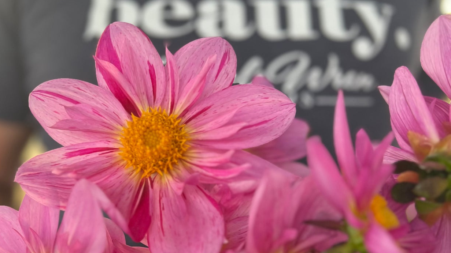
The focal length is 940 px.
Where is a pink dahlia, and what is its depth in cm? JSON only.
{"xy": [154, 138], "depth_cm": 39.1}
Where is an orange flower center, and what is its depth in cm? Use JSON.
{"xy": [153, 142], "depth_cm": 39.0}
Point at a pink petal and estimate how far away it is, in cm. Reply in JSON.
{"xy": [76, 167], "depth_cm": 38.4}
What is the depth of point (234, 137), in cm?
38.3
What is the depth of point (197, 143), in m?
0.39
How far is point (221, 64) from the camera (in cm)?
40.0
